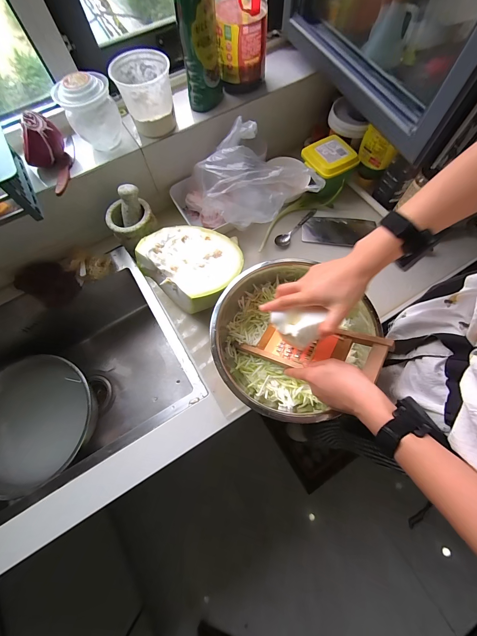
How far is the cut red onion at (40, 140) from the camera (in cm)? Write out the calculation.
Opposite edges: (38, 113), (38, 168)
Physical size ≈ 11.0 cm
Apparent size = 168 − 113 = 55 px
Focal length ≈ 260 px
Distance = focal length × physical size ÷ apparent size = 260 × 11.0 ÷ 55 = 52.0 cm
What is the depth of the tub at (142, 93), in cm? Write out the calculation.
Opposite edges: (146, 48), (146, 137)
Physical size ≈ 18.8 cm
Apparent size = 137 − 48 = 89 px
Distance = focal length × physical size ÷ apparent size = 260 × 18.8 ÷ 89 = 54.9 cm
